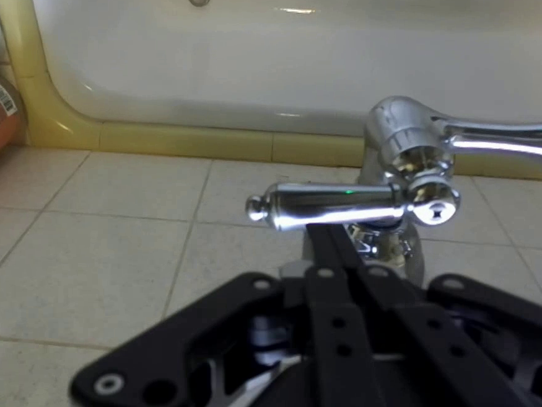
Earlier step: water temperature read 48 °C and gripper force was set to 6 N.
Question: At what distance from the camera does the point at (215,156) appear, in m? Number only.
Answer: 0.397

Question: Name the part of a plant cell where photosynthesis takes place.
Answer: The chloroplast

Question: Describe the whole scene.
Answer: A black gripper reaches toward a shiny chrome tap with a lever handle. Behind it are pale tiles and a glossy white basin or tub edged with yellow tiles. Part of an orange object shows at the left edge.

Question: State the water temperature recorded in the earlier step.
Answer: The water temperature was 48 °C.

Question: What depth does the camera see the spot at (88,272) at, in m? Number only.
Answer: 0.275

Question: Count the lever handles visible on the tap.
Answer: There is one lever handle.

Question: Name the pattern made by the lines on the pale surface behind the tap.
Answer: A grid of square tiles

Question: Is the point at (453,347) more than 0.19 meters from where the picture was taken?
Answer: No.

